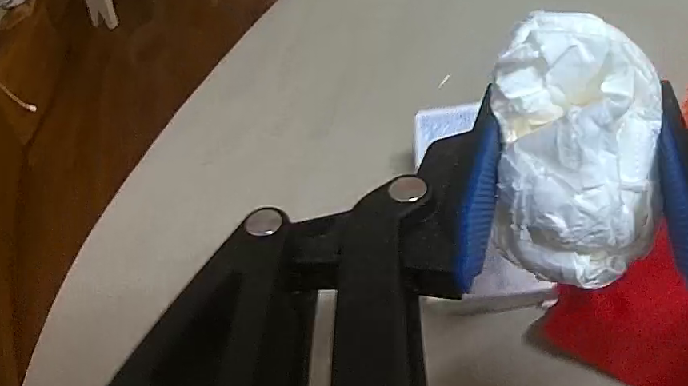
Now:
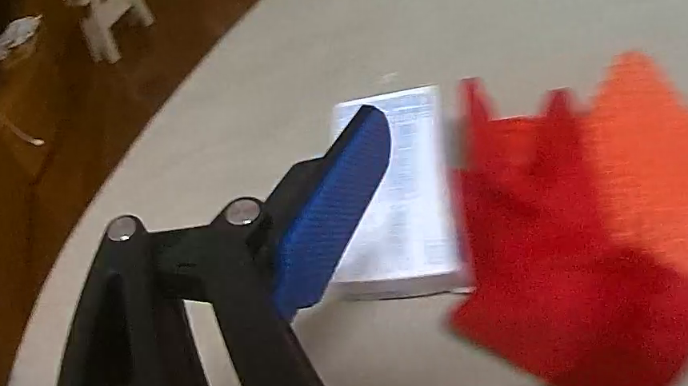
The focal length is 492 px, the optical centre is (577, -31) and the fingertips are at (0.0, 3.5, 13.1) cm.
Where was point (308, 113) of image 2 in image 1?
[363, 112]
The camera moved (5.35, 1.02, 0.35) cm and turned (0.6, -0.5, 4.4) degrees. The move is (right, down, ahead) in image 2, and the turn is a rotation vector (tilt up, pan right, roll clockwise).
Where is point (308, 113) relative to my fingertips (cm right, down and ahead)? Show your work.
Match in image 1: (363, 112)
Lens distortion: too large to triangulate
Estimated depth ≈ 29.6 cm
Right of the camera ≈ -18.8 cm
Down from the camera ≈ 10.1 cm
Offset = (right, down, depth) - fingertips = (-18.8, 10.1, 29.6) - (0.0, 3.5, 13.1) = (-18.8, 6.6, 16.5) cm
Would closing now pinch that exact spot? no
